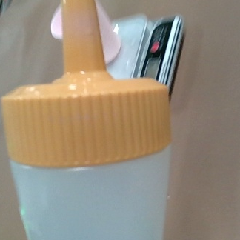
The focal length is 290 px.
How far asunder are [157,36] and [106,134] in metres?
0.38

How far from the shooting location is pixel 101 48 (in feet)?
0.34

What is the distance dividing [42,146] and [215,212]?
271 mm

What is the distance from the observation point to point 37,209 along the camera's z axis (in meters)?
0.10

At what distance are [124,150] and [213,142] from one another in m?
0.28

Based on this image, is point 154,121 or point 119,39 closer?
point 154,121

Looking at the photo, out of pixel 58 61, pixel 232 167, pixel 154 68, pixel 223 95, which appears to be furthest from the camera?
pixel 58 61

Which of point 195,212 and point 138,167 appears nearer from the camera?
point 138,167

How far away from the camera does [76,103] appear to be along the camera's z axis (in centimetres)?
8.4

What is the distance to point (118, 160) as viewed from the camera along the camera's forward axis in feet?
0.29

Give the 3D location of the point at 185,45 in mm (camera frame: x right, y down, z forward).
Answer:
(98, -111, 429)

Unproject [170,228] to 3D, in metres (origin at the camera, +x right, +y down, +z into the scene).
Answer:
(0.060, 0.128, 0.327)

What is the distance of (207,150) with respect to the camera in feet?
1.12

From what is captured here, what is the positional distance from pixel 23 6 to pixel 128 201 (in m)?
0.82

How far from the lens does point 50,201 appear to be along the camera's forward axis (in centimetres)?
9.3

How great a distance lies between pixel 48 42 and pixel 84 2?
0.59 m

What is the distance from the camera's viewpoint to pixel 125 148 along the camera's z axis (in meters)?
0.09

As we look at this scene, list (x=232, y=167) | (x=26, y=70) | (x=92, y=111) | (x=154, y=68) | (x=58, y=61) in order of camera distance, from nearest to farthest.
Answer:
1. (x=92, y=111)
2. (x=232, y=167)
3. (x=154, y=68)
4. (x=58, y=61)
5. (x=26, y=70)

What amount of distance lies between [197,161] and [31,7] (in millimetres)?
633

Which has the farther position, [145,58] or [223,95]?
[145,58]

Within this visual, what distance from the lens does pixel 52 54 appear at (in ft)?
2.04

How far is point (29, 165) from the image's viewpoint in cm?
9.1

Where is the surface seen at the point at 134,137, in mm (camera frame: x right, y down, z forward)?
(5, 6, 89)
